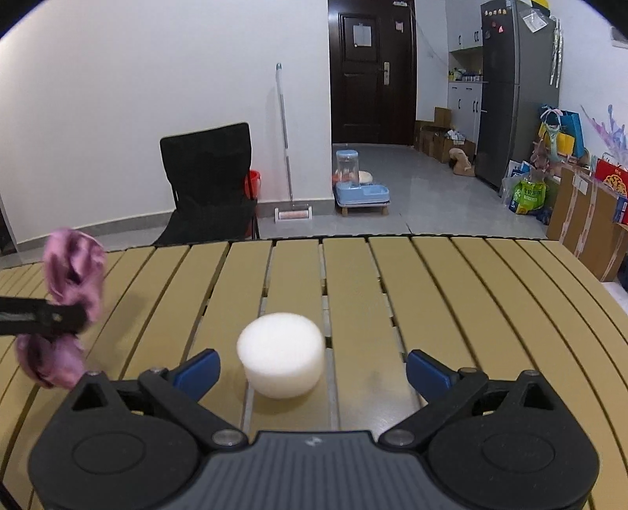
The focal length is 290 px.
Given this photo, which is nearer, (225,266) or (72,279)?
(72,279)

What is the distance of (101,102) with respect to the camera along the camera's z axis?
1097 mm

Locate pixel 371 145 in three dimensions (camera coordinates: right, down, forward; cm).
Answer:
(71.9, -175.2, 337.6)

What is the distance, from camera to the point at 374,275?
30.4cm

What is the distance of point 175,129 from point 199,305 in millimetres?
1456

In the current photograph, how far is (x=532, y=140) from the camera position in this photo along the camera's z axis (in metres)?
1.633

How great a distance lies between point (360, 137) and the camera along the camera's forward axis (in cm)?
336.8

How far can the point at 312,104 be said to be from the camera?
48.81 inches

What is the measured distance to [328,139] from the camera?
1352mm

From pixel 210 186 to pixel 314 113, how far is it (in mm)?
665

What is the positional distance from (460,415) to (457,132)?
3.681m

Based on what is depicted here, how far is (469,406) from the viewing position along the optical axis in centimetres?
7.0

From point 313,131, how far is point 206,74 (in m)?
0.646

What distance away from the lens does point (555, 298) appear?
257 mm

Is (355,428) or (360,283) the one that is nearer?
(355,428)

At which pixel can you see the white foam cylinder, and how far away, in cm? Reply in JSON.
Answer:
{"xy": [281, 355], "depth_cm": 18.4}

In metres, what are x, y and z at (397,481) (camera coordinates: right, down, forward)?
(0.015, 0.036, 0.043)

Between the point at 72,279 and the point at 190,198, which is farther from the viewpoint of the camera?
the point at 190,198
